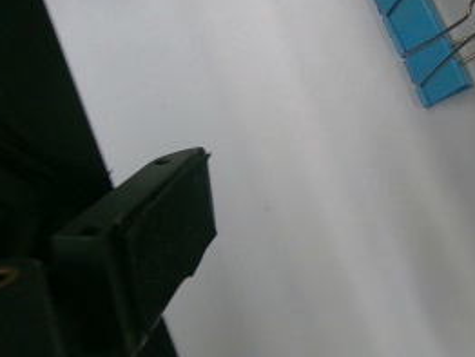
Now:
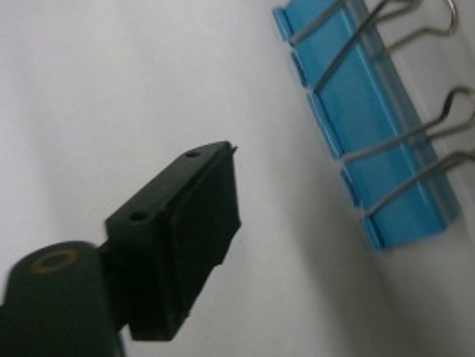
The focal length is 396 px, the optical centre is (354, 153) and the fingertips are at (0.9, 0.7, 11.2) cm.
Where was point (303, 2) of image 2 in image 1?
out of view
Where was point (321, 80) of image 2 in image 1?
[391, 9]
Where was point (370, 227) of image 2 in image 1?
[420, 93]
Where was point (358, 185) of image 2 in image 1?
[413, 69]
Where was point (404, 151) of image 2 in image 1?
[443, 42]
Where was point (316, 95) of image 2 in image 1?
[388, 17]
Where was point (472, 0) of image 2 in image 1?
out of view
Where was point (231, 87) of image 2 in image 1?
[332, 16]
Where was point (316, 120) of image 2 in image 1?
[388, 33]
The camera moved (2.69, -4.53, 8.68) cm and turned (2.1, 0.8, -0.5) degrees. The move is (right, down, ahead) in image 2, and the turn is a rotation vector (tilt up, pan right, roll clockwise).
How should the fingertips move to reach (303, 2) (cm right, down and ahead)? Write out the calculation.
Match in image 1: out of view, so can't triangulate
Estimated depth ~ 11.8 cm
Right of the camera = (x - centre x) * depth / focal length = (303 - 354) * 11.8 / 396 = -1.5 cm
Down from the camera = (y - centre y) * depth / focal length = (2 - 153) * 11.8 / 396 = -4.5 cm
Offset = (right, down, depth) - fingertips = (-1.5, -4.5, 11.8) - (0.9, 0.7, 11.2) = (-2.4, -5.2, 0.6) cm
Is that point where the fingertips would close? no
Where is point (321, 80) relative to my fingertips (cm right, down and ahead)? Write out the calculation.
Match in image 1: (391, 9)
Lens distortion: small
With the camera's turn undone = (391, 9) rotated by (-2.1, -0.8, 0.5) degrees = (386, 26)
Parallax in x = 386 - 321 = 65 px
Pixels from centre = 386 - 354 = 32 px
Depth = (focal length * move right - pixels from centre * move ahead) / parallax = (396 * 2.69 - 32 * 8.68) / 65 = (1065.24 - 277.76) / 65 = 787.48 / 65 = 12.1 cm
Right of the camera = (x - centre x) * depth / focal length = (321 - 354) * 12.1 / 396 = -1.0 cm
Down from the camera = (y - centre y) * depth / focal length = (80 - 153) * 12.1 / 396 = -2.2 cm
Offset = (right, down, depth) - fingertips = (-1.0, -2.2, 12.1) - (0.9, 0.7, 11.2) = (-1.9, -2.9, 0.9) cm
Is that point where the fingertips would close? no
